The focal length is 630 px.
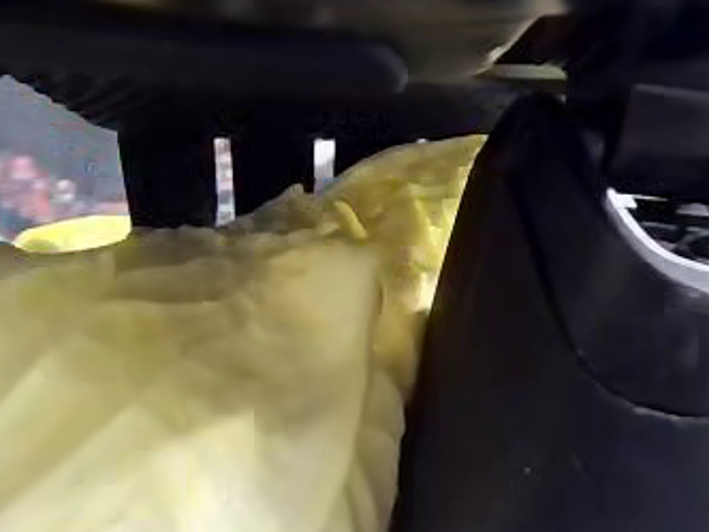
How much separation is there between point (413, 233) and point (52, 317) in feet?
0.146

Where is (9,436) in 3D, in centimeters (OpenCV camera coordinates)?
(-3.7, 1.8, 6.7)

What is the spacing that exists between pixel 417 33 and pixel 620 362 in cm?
3.1

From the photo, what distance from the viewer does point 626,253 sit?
0.046 metres

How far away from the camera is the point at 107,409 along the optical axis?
68 millimetres

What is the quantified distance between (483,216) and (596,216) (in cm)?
1.2

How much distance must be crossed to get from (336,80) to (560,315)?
0.029 metres

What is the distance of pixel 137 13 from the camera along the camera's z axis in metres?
0.052

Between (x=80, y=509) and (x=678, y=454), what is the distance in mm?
57

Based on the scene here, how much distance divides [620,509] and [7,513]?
0.060 metres

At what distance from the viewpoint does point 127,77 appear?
62 mm

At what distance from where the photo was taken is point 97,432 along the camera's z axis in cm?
6.7

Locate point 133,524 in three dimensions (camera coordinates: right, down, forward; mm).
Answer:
(-23, 27, 64)

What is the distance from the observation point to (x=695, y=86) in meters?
0.053

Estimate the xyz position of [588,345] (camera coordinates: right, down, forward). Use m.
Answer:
(0.018, 0.006, 0.050)

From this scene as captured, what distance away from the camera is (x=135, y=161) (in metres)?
0.107

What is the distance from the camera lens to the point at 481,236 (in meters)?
0.058

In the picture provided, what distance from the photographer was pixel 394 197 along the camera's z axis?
8.8 centimetres
